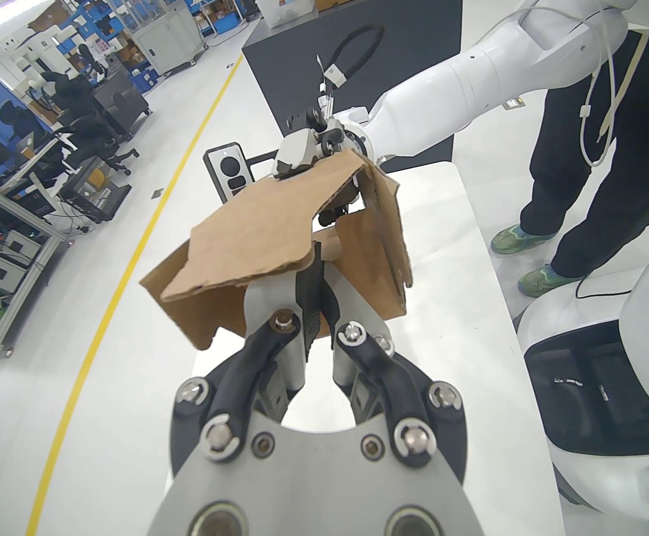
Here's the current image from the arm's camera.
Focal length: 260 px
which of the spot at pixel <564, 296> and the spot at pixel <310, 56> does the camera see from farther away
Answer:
the spot at pixel <310, 56>
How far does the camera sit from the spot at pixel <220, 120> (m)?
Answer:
2.69 metres
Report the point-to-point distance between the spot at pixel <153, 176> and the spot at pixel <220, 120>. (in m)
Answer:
0.92 metres
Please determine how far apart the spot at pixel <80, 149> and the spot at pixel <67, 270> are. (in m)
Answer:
1.47 metres
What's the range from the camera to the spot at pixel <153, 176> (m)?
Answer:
2.51 metres
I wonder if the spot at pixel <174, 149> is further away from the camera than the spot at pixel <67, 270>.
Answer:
yes
